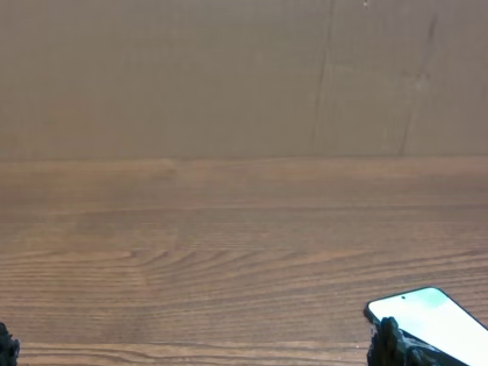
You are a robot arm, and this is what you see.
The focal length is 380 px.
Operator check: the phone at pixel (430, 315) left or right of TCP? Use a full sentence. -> To reach the phone at pixel (430, 315), the hand has to go right.
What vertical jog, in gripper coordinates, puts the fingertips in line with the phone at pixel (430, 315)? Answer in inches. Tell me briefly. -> Move the gripper 5.5 in down.
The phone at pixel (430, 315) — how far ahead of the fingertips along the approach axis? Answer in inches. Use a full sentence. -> To be level with the phone at pixel (430, 315), the gripper must still advance 6.5 in.
